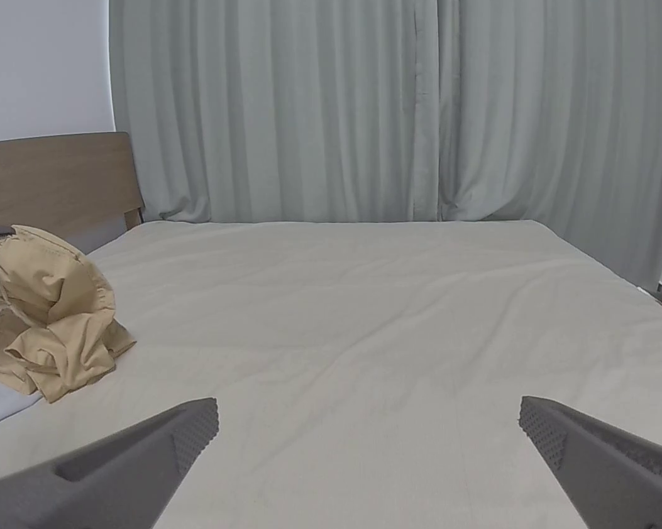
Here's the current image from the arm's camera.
Prompt: need distance the point at [396, 128] to the point at [492, 500]
Give it in cm. Number only.
Response: 134.8

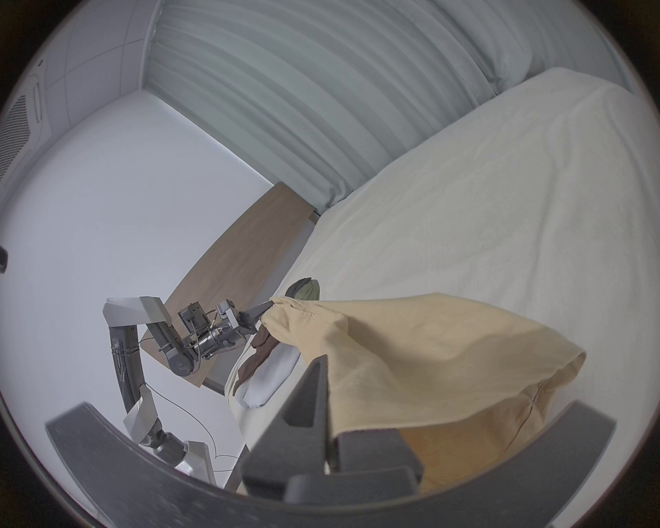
Prompt: need distance the point at [437, 144] to the point at [273, 191]
Give it in cm. Number only.
Response: 117.1

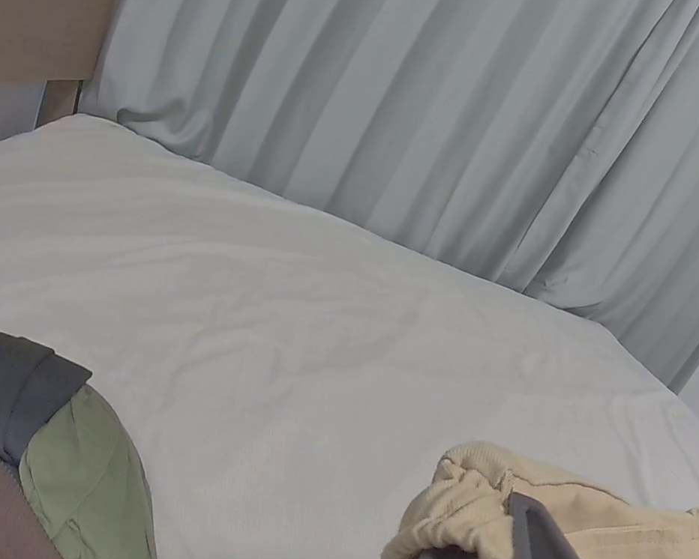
Prompt: need distance the point at [275, 242] to the point at [393, 184]
Give it in cm. Number only.
Response: 48.7

